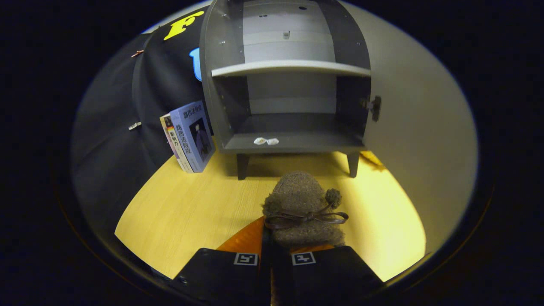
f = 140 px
The square black-and-white marker seen at 246,259 is how far from the camera? No need to be exact. Use a full sentence.
The camera is separated from the square black-and-white marker seen at 246,259 by 0.06 m.

Estimate how far from the lens the dark hinge seen at 374,107 is. No need to be exact. Use a full sentence.
The dark hinge seen at 374,107 appears at a camera distance of 0.21 m.

Tell me the distance from the viewpoint to point 286,231. No need to be exact. Tell me briefly.
Point 286,231 lies at roughly 0.10 m from the camera.

Distance of the square black-and-white marker seen at 246,259 relative to the wooden floor seen at 182,213? No need to be exact. Use a full sentence.
Taking depth into account, the wooden floor seen at 182,213 and the square black-and-white marker seen at 246,259 are 0.35 m apart.

Quick one: depth of the wooden floor seen at 182,213? No need to be exact. Use a full sentence.
The distance from the camera to the wooden floor seen at 182,213 is 0.29 m.

What depth does the camera see point 190,100 at? No need to be exact. Tell me briefly.
The camera sees point 190,100 at a depth of 0.60 m.

